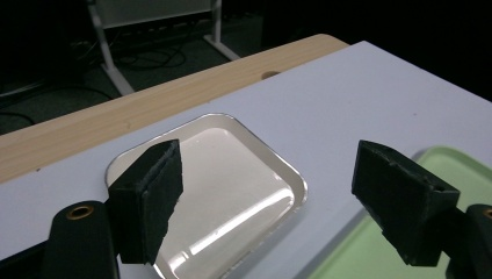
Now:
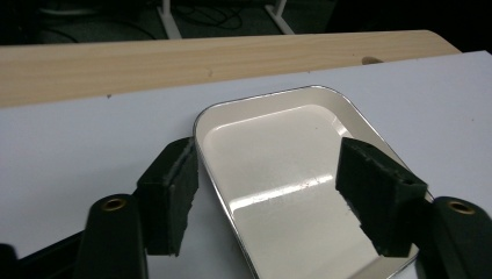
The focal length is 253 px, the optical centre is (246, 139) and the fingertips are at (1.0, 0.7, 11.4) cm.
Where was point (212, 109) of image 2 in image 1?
[119, 159]
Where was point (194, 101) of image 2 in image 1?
[109, 155]
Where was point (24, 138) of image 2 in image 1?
out of view
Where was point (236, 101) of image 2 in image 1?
[139, 146]
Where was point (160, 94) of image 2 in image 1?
[81, 156]
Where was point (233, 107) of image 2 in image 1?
[137, 152]
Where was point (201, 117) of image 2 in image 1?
[110, 169]
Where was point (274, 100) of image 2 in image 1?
[172, 136]
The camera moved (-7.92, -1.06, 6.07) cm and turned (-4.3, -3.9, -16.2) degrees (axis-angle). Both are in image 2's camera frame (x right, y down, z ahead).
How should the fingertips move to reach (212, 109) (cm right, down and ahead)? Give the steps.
Same point in image 1: (119, 159)
Lens distortion: small
With the camera's turn undone = (119, 159) rotated by (4.3, 3.9, 16.2) degrees = (142, 107)
Shift in x = 142 - 212 = -70 px
Pixels from centre = 142 - 246 = -104 px
Depth = (focal length × move right - pixels from centre × move ahead) / shift = (253 × (-7.92) - (-104) × 6.07) / (-70) = (-2003.76 - (-631.28)) / (-70) = -1372.48 / (-70) = 19.6 cm
Right of the camera = (x - centre x) × depth / focal length = (212 - 246) × 19.6 / 253 = -2.6 cm
Down from the camera = (y - centre y) × depth / focal length = (109 - 139) × 19.6 / 253 = -2.3 cm
From the fingertips = (right, down, depth) - fingertips = (-2.6, -2.3, 19.6) - (1.0, 0.7, 11.4) = (-3.6, -3.0, 8.2) cm
Between the fingers? no
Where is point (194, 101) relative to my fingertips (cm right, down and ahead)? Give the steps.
Same point in image 1: (109, 155)
Lens distortion: small
With the camera's turn undone = (109, 155) rotated by (4.3, 3.9, 16.2) degrees = (133, 101)
Shift in x = 133 - 194 = -61 px
Pixels from centre = 133 - 246 = -113 px
Depth = (focal length × move right - pixels from centre × move ahead) / shift = (253 × (-7.92) - (-113) × 6.07) / (-61) = (-2003.76 - (-685.91)) / (-61) = -1317.85 / (-61) = 21.6 cm
Right of the camera = (x - centre x) × depth / focal length = (194 - 246) × 21.6 / 253 = -4.4 cm
Down from the camera = (y - centre y) × depth / focal length = (101 - 139) × 21.6 / 253 = -3.2 cm
From the fingertips = (right, down, depth) - fingertips = (-4.4, -3.2, 21.6) - (1.0, 0.7, 11.4) = (-5.4, -3.9, 10.2) cm
Between the fingers? no
